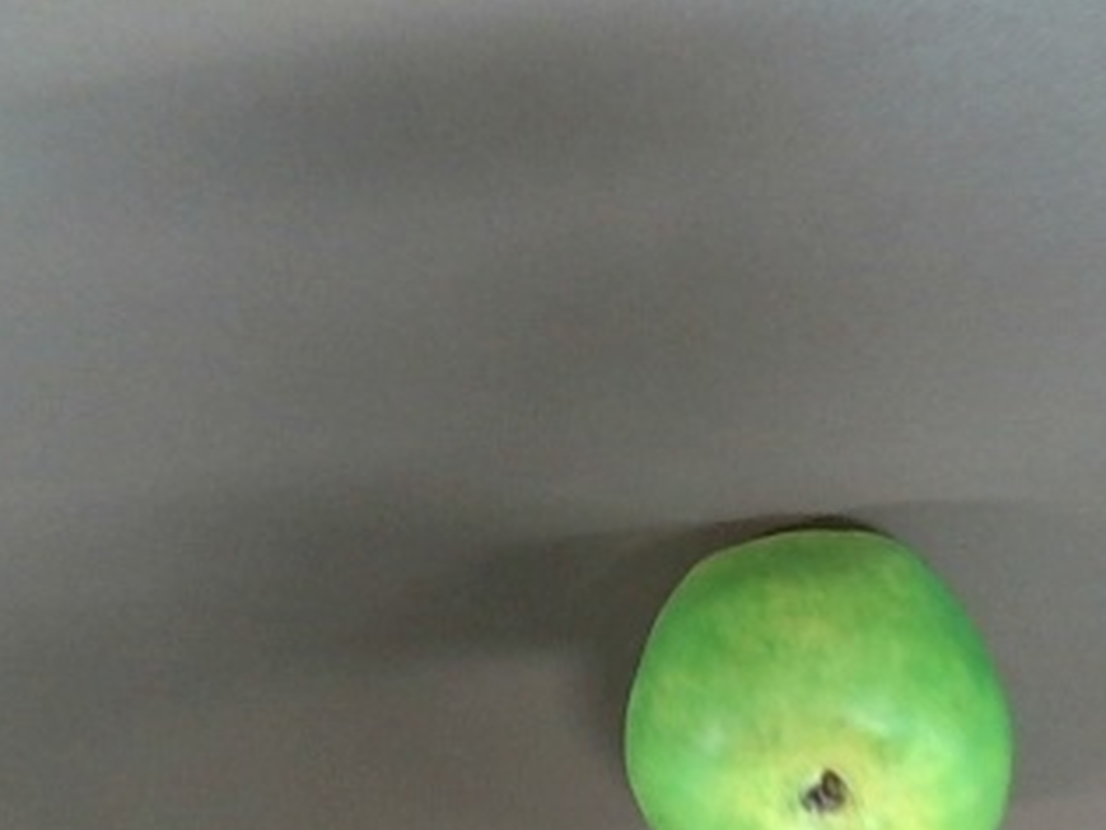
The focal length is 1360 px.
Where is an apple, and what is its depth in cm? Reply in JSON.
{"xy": [817, 733], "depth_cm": 25.2}
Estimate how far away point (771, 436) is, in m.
0.299
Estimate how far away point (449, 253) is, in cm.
29.3
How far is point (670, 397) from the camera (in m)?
0.299
